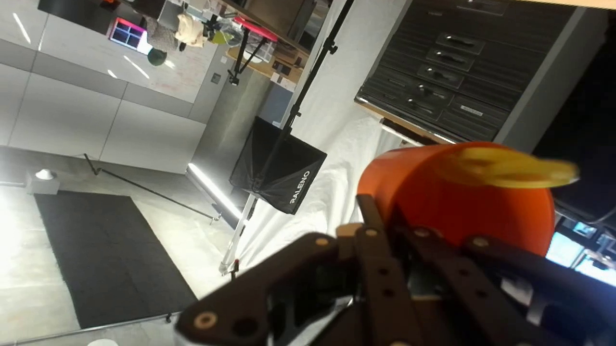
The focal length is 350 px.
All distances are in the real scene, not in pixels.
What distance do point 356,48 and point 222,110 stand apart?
10.366 ft

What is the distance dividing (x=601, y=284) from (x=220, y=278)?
11.430ft

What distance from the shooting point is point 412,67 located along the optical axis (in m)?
1.607

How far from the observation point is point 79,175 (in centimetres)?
379.8

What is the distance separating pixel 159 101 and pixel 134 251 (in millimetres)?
1985

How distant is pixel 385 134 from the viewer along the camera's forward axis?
1.996 meters

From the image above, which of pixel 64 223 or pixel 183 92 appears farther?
pixel 183 92

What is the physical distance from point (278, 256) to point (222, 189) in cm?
447.6

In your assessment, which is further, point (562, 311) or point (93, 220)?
point (93, 220)

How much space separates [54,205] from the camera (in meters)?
3.208

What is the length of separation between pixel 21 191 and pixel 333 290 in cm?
402.4

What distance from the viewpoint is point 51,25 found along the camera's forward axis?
3.450m

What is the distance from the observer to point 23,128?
367.3cm

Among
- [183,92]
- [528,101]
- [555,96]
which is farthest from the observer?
[183,92]

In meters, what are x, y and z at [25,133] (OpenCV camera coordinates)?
(-2.976, -0.433, 3.705)

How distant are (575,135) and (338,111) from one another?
3.732 ft

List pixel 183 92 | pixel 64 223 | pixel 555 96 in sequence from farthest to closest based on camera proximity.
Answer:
pixel 183 92
pixel 64 223
pixel 555 96

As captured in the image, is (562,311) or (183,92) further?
(183,92)

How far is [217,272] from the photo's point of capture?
3.380 m

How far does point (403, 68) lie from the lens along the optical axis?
1628 mm

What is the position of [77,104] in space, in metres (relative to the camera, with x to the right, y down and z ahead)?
(-2.521, -0.776, 3.849)

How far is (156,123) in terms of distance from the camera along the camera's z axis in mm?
4417

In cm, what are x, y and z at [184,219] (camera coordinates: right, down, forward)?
(-139.4, 50.1, 393.6)
